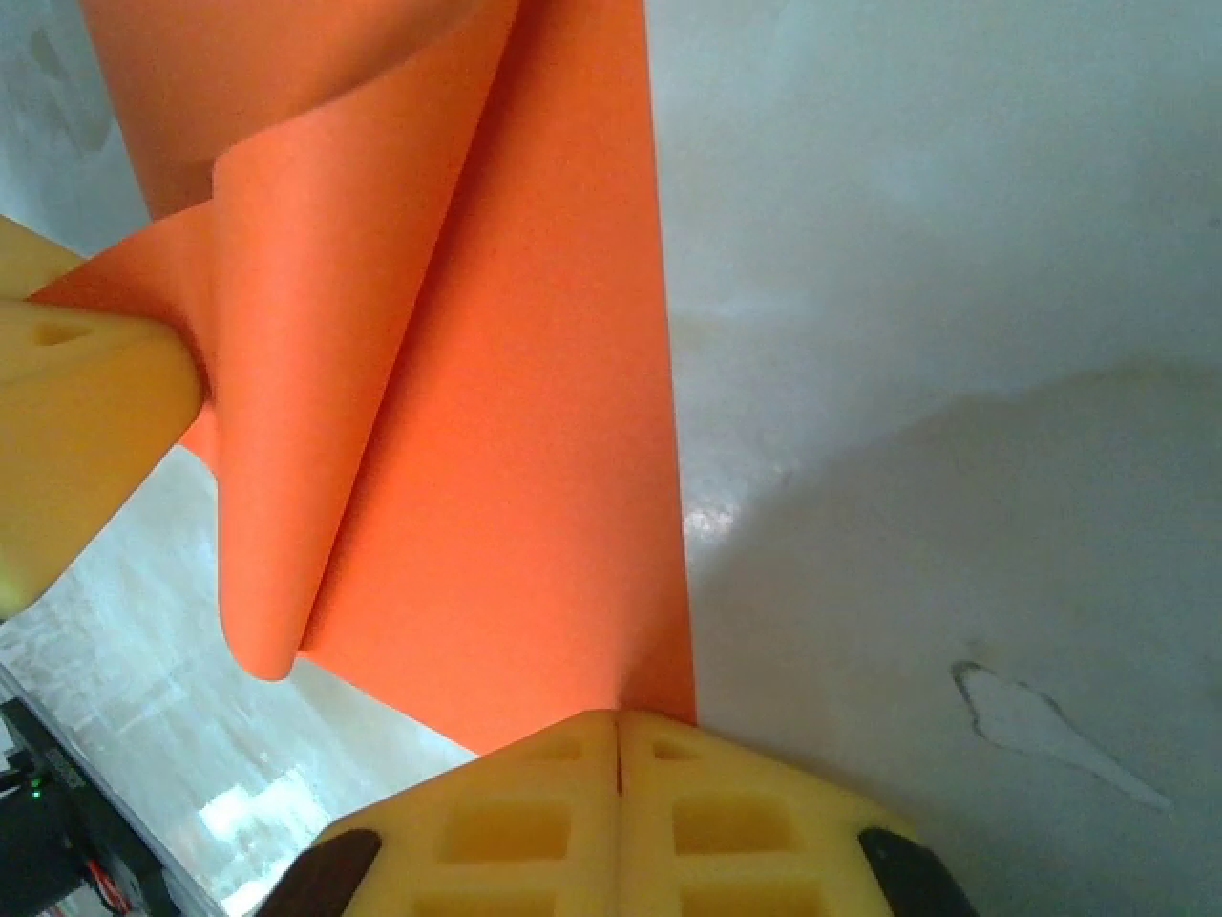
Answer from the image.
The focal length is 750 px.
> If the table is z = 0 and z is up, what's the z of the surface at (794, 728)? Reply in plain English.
The surface at (794, 728) is 0 mm above the table.
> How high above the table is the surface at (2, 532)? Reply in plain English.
Measured up from the table, the surface at (2, 532) is at 41 mm.
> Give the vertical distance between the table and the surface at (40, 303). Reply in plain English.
The surface at (40, 303) is 27 mm above the table.
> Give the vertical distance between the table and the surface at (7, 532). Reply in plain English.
Relative to the table, the height of the surface at (7, 532) is 40 mm.
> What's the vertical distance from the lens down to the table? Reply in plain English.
The camera is 57 mm above the table.
